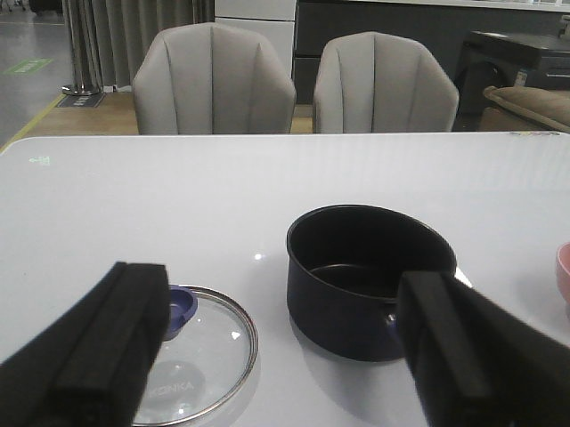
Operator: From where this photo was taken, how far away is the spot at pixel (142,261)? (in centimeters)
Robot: 54.4 centimeters
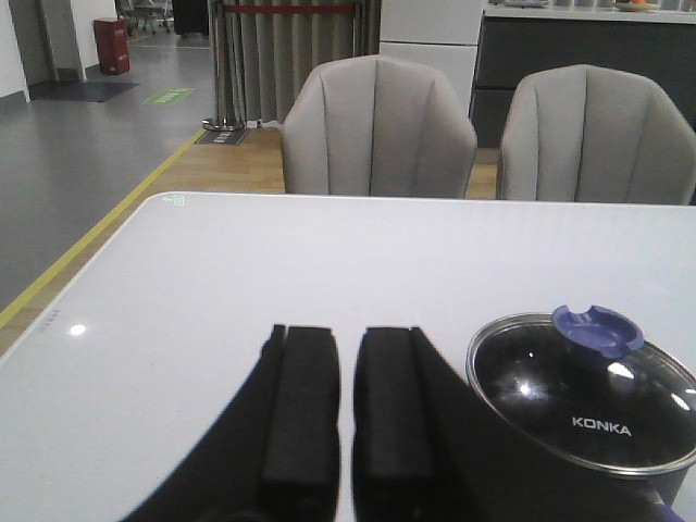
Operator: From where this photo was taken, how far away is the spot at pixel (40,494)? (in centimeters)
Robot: 40.1 centimeters
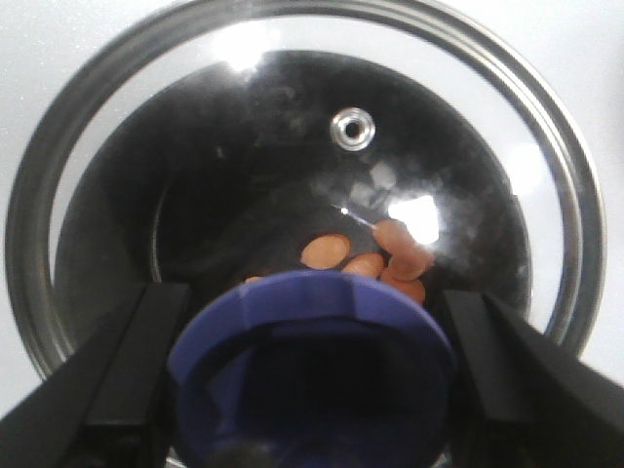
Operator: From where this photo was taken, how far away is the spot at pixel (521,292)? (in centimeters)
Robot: 23.8 centimeters
